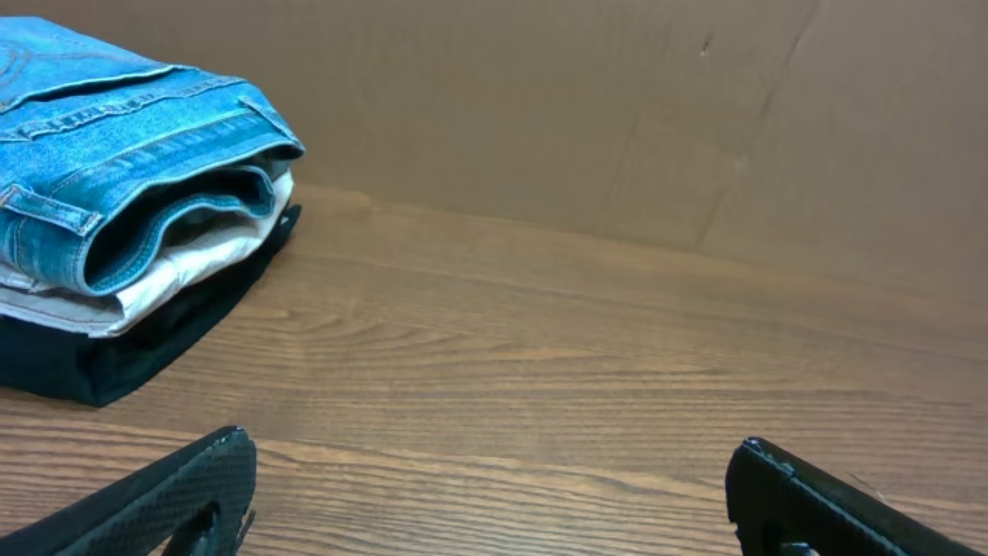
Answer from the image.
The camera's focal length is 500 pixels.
<question>Estimate how far the jeans @ column 139, row 136 sits to the left or right of the gripper tips. Give it in inches. Round it. Write numbers in words.</question>
<answer>Left eight inches.</answer>
<question>How far forward of the tool tip is the jeans @ column 139, row 136, along the tool axis in inches? Round it. Write numbers in words.</question>
<answer>Nine inches.</answer>
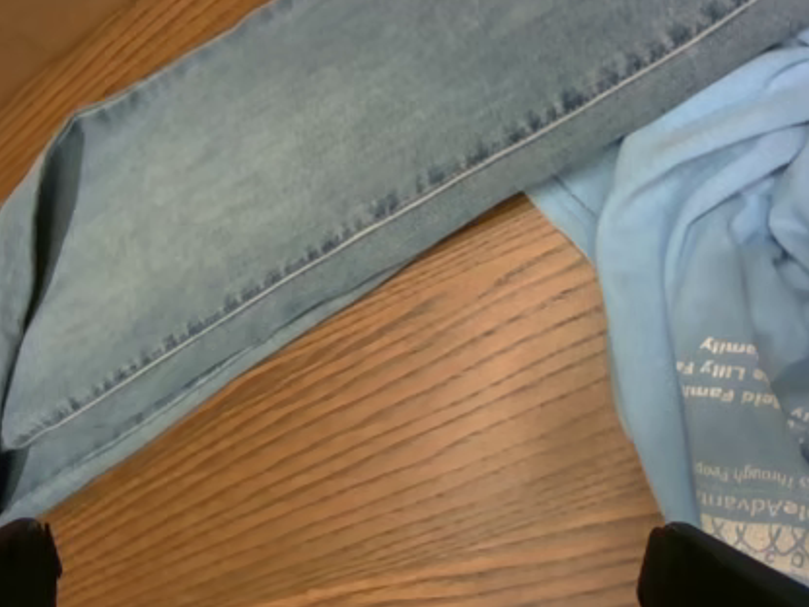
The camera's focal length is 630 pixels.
<question>Estimate how far the jeans @ column 234, row 193 sits to the left or right of the gripper tips. Give it in inches. Round it. Write numbers in words.</question>
<answer>Left three inches.</answer>
<question>How far forward of the tool tip is the jeans @ column 234, row 193, along the tool axis in inches? Round it. Write numbers in words.</question>
<answer>Eleven inches.</answer>
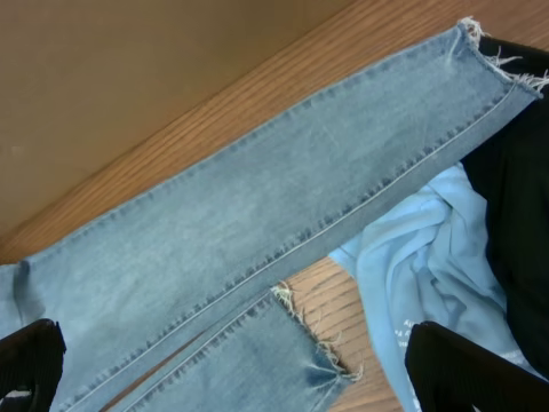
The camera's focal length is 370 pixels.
<question>Estimate how far the light-blue jeans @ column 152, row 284 sits to the left or right of the gripper tips. Give it in inches. Round it. Write numbers in words.</question>
<answer>Left four inches.</answer>
<question>How far forward of the tool tip is the light-blue jeans, along the tool axis in inches? Round it. Write numbers in words.</question>
<answer>Twelve inches.</answer>
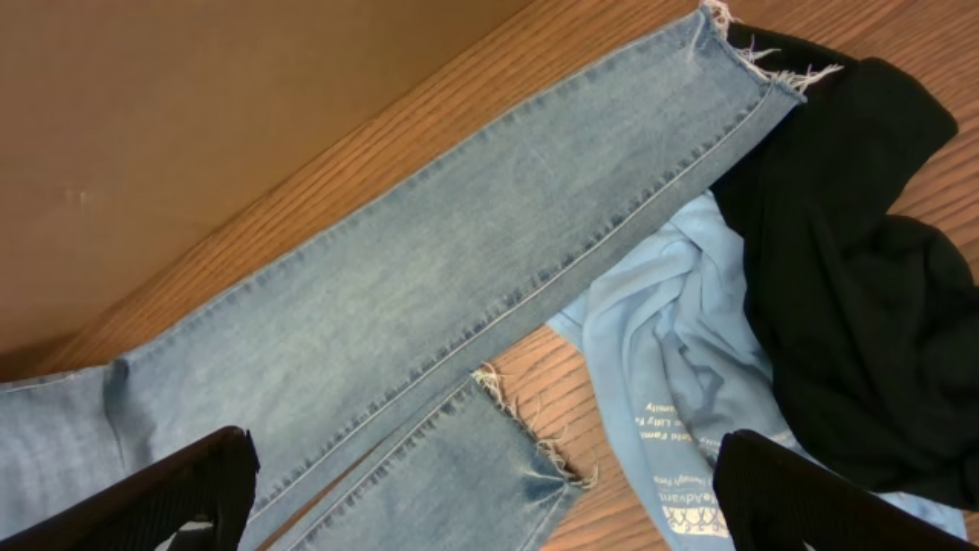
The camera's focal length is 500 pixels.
<question>Estimate how far the light-blue jeans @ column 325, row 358 sits to the left or right of the gripper tips. Give it in inches. Round it. Write numbers in words.</question>
<answer>Left six inches.</answer>
<question>How far forward of the tool tip is the light-blue jeans, along the tool axis in inches? Round it. Write numbers in words.</question>
<answer>Twelve inches.</answer>
